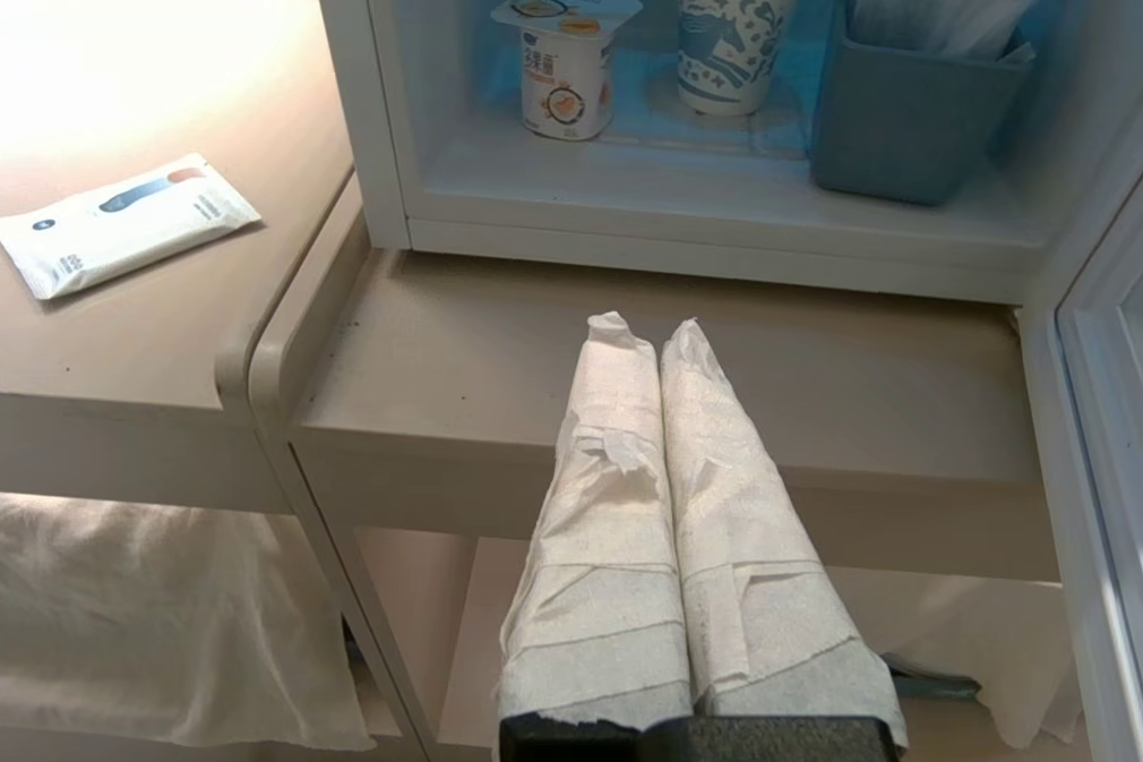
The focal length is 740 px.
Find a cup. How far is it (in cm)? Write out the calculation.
Position in the image: (711, 86)
Opposite edges: (678, 57), (775, 57)
Apparent size = 775 - 678 = 97 px
True size ≈ 5.4 cm
Depth = focal length * true size / apparent size = 740 * 5.4 / 97 = 41.2 cm
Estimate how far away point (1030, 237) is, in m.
0.37
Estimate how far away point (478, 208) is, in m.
0.38
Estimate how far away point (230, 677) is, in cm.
71.1
